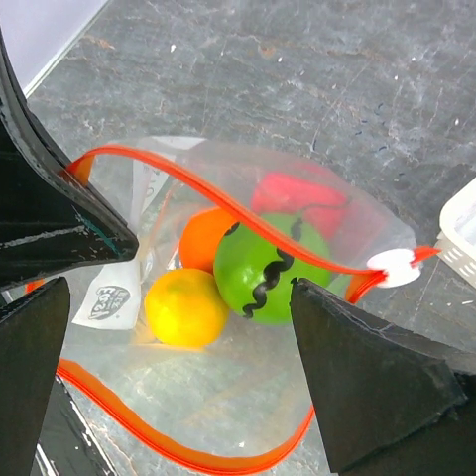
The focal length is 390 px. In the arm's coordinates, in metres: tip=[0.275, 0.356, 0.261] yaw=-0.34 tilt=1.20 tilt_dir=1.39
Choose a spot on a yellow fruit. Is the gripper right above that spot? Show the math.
Yellow fruit: pixel (186, 309)
Going straight down, the gripper lands at: (247, 311)
Gap right in the picture ≈ -0.050 m
Gap up in the picture ≈ 0.004 m
Picture right, in the arm's axes = (cos(yaw), sin(yaw)) = (cos(-0.34), sin(-0.34)) = (0.943, -0.333)
Picture up, in the arm's axes = (-sin(yaw), cos(yaw)) = (0.333, 0.943)
Move = gap right × picture right + gap up × picture up = -0.050 × (0.943, -0.333) + 0.004 × (0.333, 0.943) = (-0.046, 0.020) m
New position = tip + move = (0.275, 0.356) + (-0.046, 0.020) = (0.229, 0.376) m
Distance to move = √((-0.046)² + 0.020²) = 0.050 m
Lined up (within 0.02 m)? 0.050 ≥ 0.02, so no
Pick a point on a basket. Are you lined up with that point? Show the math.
Basket: pixel (459, 218)
Going straight down, the gripper lands at: (247, 311)
Gap right in the picture ≈ 0.147 m
Gap up in the picture ≈ 0.065 m
Picture right, in the arm's axes = (cos(yaw), sin(yaw)) = (cos(-0.34), sin(-0.34)) = (0.943, -0.333)
Picture up, in the arm's axes = (-sin(yaw), cos(yaw)) = (0.333, 0.943)
Move = gap right × picture right + gap up × picture up = 0.147 × (0.943, -0.333) + 0.065 × (0.333, 0.943) = (0.160, 0.012) m
New position = tip + move = (0.275, 0.356) + (0.160, 0.012) = (0.435, 0.368) m
Distance to move = √(0.160² + 0.012²) = 0.160 m
Lined up (within 0.02 m)? 0.160 ≥ 0.02, so no
